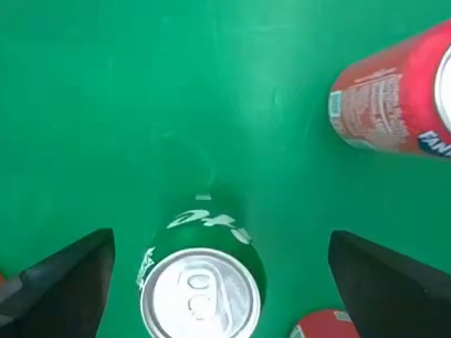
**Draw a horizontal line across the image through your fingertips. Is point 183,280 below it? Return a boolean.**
True

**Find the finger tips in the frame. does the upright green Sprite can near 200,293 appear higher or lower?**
Lower

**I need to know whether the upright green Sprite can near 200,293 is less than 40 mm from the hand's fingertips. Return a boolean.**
False

